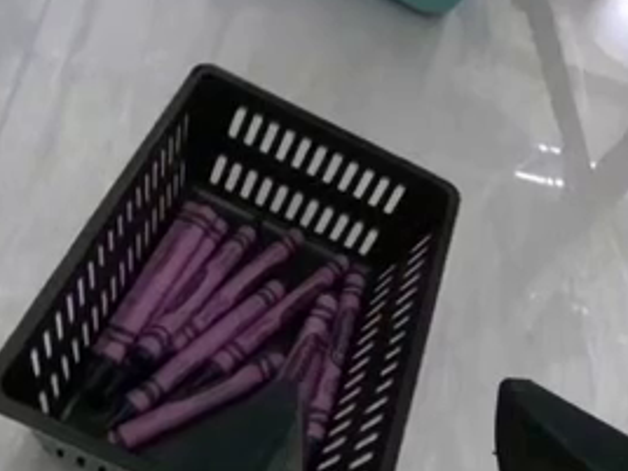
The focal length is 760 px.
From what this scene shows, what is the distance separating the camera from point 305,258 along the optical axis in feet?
1.06

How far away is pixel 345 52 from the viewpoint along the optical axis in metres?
0.43

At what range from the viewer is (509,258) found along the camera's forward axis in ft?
1.25

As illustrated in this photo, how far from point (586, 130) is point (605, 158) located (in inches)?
0.89

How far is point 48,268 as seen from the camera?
28.8cm

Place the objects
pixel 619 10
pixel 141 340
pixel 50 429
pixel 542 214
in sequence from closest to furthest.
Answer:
pixel 50 429
pixel 141 340
pixel 542 214
pixel 619 10

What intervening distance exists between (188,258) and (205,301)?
18 millimetres

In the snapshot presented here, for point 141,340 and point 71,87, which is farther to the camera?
point 71,87

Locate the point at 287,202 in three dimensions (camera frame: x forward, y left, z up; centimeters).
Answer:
(32.4, 1.1, 1.3)

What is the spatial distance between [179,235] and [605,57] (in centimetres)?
37.5

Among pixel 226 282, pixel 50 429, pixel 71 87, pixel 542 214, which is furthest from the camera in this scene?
pixel 542 214

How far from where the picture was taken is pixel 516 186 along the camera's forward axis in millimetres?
419

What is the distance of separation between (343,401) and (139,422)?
7.4 cm

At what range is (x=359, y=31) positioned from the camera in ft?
1.48

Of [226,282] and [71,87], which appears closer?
[226,282]

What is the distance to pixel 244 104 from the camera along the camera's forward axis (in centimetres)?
30.1

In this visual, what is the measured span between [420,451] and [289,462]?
0.23 metres

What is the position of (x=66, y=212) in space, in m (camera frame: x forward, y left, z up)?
(0.305, 0.098, 0.009)

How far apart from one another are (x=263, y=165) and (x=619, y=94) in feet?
1.02

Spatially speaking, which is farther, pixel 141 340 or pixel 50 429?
pixel 141 340

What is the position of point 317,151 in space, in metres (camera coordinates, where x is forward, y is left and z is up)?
(0.310, -0.002, 0.034)

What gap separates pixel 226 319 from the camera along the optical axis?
0.945ft

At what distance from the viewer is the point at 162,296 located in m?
0.28
